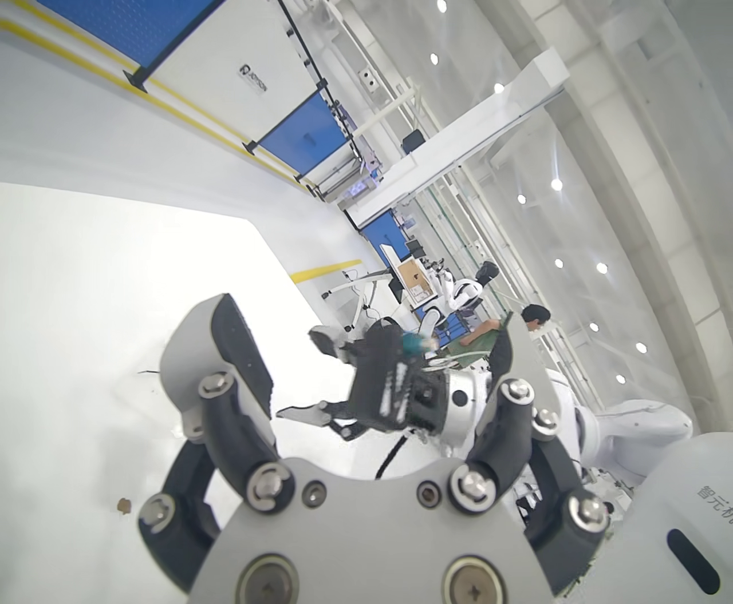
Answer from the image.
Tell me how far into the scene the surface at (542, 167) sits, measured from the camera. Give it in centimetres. ~465.8 centimetres
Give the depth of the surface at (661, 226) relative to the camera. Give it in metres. ~3.266 metres
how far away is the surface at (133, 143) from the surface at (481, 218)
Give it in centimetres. ~577.0 centimetres
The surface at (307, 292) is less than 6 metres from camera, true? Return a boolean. True
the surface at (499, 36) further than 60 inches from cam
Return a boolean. True
